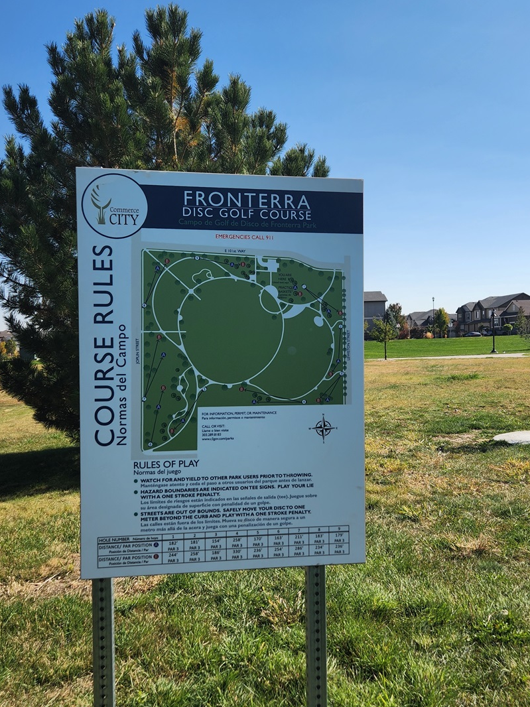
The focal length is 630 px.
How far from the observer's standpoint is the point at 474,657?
3.45 meters

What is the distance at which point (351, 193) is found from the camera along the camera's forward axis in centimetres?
238

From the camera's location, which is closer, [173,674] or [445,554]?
[173,674]

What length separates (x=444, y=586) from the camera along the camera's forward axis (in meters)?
4.46

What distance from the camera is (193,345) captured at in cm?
232

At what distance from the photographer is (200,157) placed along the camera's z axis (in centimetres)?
854

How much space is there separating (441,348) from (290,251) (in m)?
64.7

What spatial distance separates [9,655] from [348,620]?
2.09 metres

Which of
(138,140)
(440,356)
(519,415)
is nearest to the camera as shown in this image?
(138,140)

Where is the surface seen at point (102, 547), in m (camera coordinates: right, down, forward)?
(-0.56, 0.68, 2.20)

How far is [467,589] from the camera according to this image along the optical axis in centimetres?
437

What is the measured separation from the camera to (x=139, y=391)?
2.27m

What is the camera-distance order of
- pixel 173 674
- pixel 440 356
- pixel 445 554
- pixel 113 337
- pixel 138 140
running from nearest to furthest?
pixel 113 337, pixel 173 674, pixel 445 554, pixel 138 140, pixel 440 356

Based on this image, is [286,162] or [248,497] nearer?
[248,497]

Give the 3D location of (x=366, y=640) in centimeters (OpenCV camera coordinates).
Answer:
(62, 174, 369)

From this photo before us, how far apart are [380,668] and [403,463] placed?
18.9 feet

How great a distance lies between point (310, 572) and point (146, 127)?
7.48 meters

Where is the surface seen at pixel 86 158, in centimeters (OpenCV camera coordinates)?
(-230, -253, 844)

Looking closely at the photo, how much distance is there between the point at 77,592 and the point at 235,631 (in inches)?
60.4

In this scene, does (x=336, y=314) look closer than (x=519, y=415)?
Yes

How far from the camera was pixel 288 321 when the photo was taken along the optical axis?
7.70 ft

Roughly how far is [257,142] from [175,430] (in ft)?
27.3

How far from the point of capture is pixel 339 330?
2.38 m
